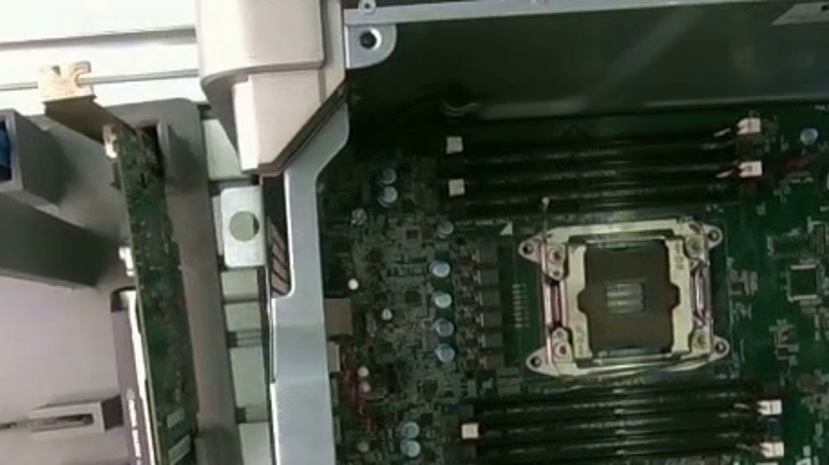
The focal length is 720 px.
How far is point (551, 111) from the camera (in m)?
0.343
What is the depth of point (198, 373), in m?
0.360
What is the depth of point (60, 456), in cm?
36.1
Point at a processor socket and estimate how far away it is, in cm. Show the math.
Pixel: (628, 283)
Edge pixels: (541, 303), (709, 292)
Apparent size = √((709 - 541)² + (303 - 292)²) = 168 px
Actual size ≈ 8.5 cm
Distance from the camera = focal length × actual size / apparent size = 720 × 8.5 / 168 = 36.4 cm
